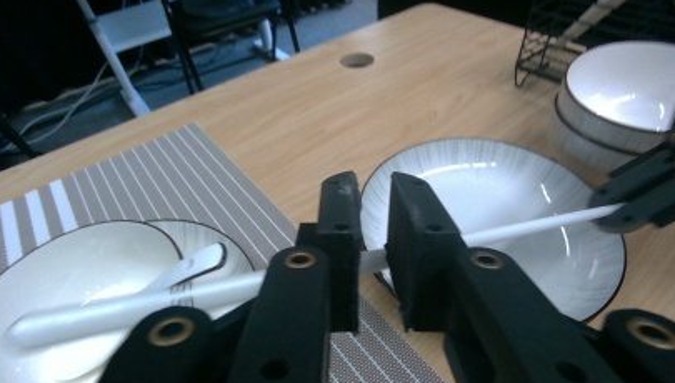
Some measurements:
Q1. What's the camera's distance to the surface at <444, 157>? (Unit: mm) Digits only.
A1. 321

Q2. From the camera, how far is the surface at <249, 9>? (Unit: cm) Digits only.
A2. 128.8

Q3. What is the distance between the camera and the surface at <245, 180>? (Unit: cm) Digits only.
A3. 36.0

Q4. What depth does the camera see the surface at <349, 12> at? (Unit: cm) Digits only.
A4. 234.8

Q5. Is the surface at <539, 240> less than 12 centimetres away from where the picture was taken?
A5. nope

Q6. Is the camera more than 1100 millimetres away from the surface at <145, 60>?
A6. yep

